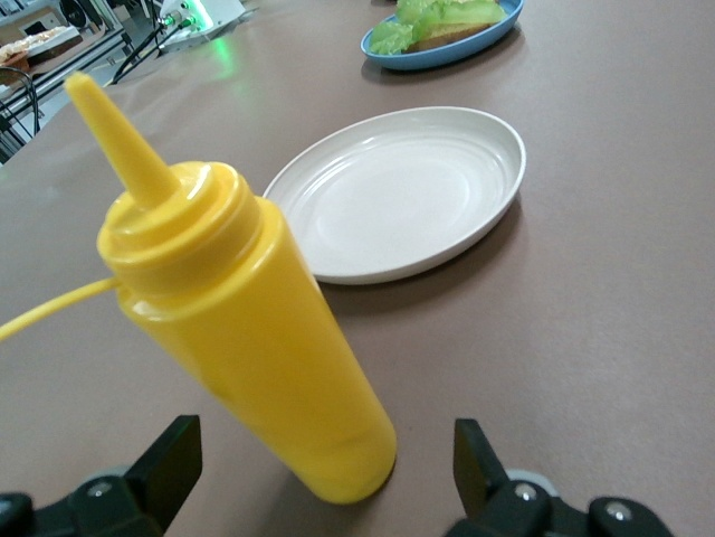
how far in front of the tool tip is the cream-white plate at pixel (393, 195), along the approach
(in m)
Depth-wise, along the approach, the cream-white plate at pixel (393, 195) lies in front of the fingers by 0.178 m.
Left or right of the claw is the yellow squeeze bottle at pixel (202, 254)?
To bring the tool in line with the yellow squeeze bottle at pixel (202, 254), nudge it left.
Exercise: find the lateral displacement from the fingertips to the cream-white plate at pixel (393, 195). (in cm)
The side-to-side move that centers the gripper on the cream-white plate at pixel (393, 195) is 3.8 cm right.
